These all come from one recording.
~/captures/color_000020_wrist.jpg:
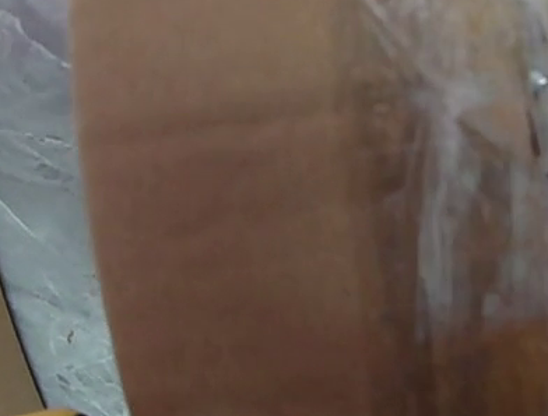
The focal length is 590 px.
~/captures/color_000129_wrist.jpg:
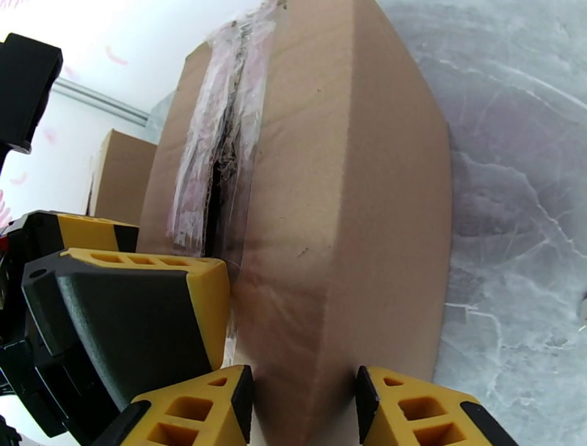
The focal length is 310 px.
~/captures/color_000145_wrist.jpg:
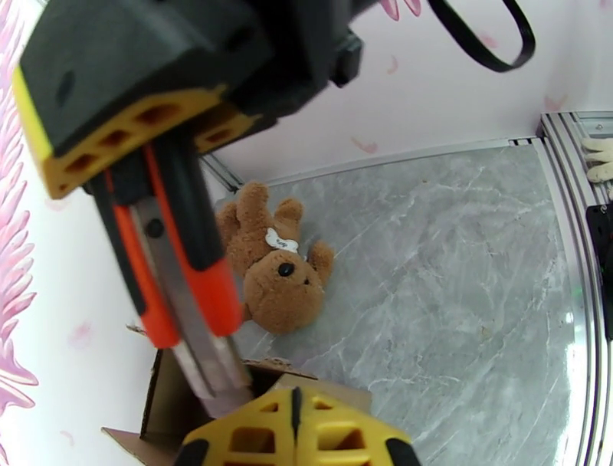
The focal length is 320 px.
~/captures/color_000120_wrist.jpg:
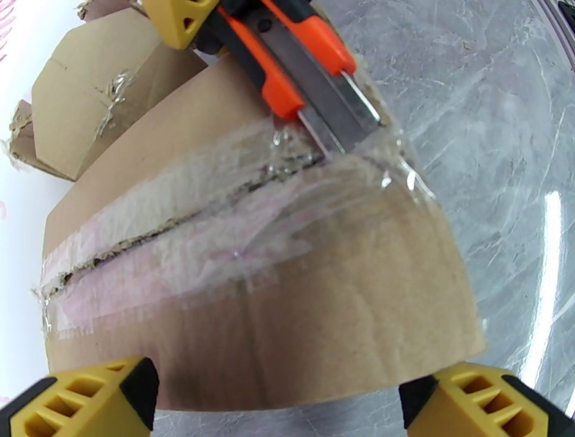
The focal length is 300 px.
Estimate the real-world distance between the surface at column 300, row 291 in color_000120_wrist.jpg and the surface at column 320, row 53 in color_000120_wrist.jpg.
The surface at column 320, row 53 in color_000120_wrist.jpg lies at a distance from the surface at column 300, row 291 in color_000120_wrist.jpg of about 0.064 metres.

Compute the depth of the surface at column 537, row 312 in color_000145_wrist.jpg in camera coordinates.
Relative to the camera, the surface at column 537, row 312 in color_000145_wrist.jpg sits at a depth of 0.309 metres.

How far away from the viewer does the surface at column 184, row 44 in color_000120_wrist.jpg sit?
Looking through the camera, the surface at column 184, row 44 in color_000120_wrist.jpg is about 0.095 metres away.

